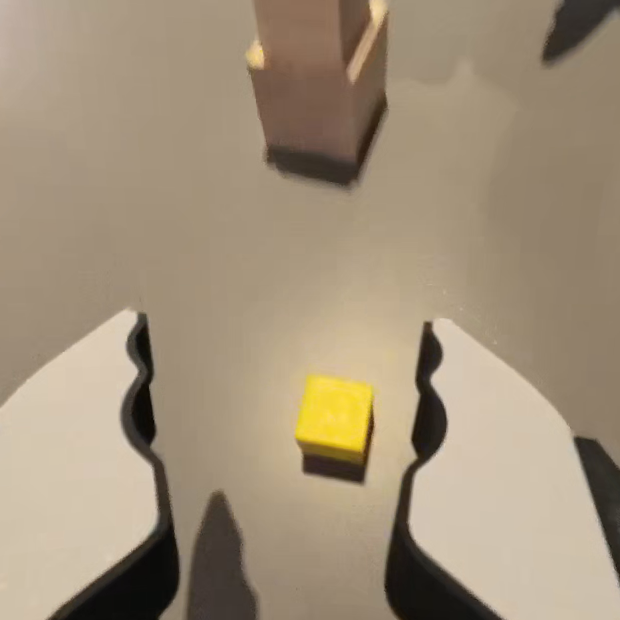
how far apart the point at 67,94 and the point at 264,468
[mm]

262 millimeters

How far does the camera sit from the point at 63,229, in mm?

281 millimeters

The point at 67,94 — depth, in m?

0.333 meters

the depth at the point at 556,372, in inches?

8.5 inches

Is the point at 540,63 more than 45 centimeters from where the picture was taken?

no

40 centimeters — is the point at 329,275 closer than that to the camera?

yes

